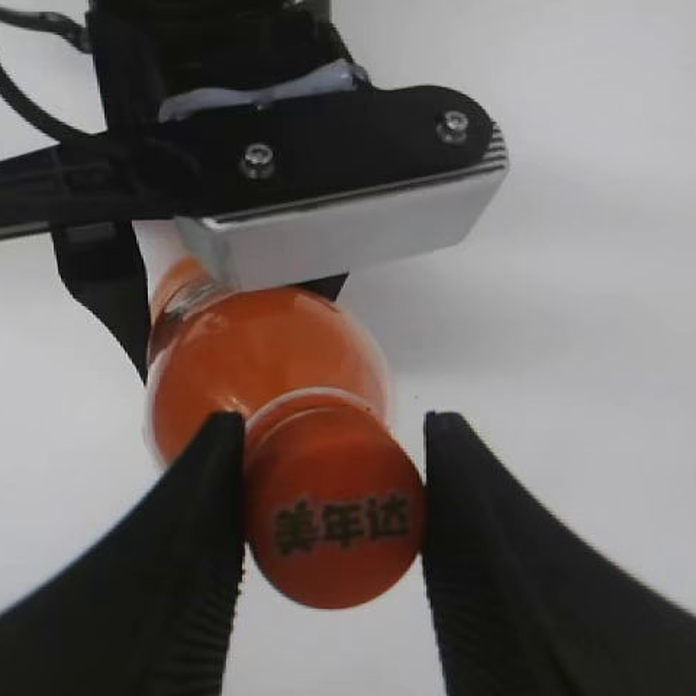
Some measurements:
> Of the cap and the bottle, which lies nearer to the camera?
the cap
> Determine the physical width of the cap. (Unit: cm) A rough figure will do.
~3 cm
